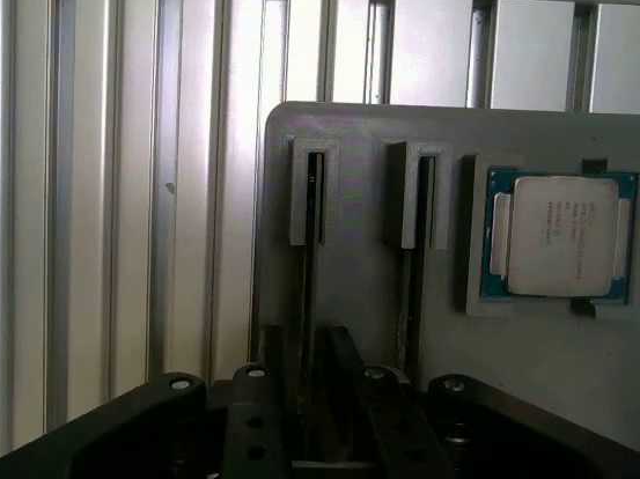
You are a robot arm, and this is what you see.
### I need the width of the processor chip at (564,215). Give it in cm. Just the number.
4

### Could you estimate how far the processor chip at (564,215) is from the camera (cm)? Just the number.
16

